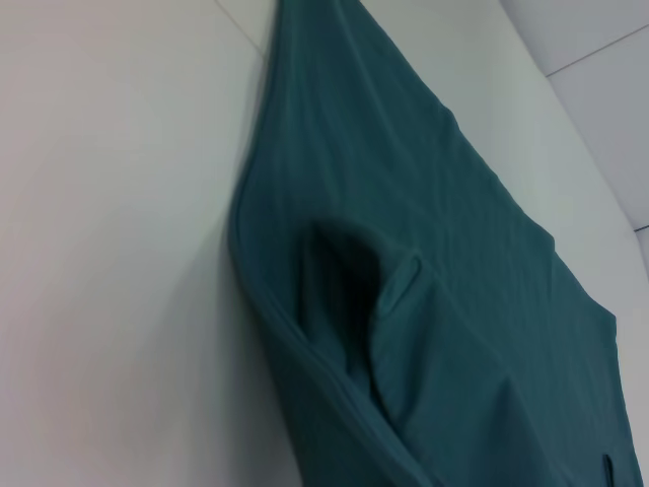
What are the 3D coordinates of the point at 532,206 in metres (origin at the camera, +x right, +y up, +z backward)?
(0.213, 0.041, -0.617)

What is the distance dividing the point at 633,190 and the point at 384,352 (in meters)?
0.946

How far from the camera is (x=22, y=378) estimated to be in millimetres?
159

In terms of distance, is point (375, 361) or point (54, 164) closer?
point (54, 164)

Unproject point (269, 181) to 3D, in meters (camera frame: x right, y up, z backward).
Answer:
(-0.021, 0.029, -0.267)

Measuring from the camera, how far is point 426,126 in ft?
1.470

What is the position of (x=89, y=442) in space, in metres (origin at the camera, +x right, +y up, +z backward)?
(-0.061, -0.052, -0.167)

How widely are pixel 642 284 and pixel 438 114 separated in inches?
26.36

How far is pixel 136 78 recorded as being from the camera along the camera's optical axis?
0.230 meters

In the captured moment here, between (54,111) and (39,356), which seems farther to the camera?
(54,111)

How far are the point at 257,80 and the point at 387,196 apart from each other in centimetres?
10.8

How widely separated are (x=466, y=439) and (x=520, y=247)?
27.8cm

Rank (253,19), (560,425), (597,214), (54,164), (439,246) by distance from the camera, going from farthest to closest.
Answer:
(597,214), (560,425), (439,246), (253,19), (54,164)

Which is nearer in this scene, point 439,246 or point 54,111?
point 54,111

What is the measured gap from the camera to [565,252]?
65.8 centimetres

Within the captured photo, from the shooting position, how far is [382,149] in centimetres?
37.8

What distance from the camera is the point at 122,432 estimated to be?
0.175 metres

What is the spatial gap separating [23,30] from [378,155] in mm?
215

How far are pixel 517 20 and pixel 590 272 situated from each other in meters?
0.368

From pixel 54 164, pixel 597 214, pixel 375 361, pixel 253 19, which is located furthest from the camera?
pixel 597 214

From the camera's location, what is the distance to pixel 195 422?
0.196 m

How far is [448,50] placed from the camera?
1.880ft

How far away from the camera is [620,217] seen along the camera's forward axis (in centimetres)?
102.2
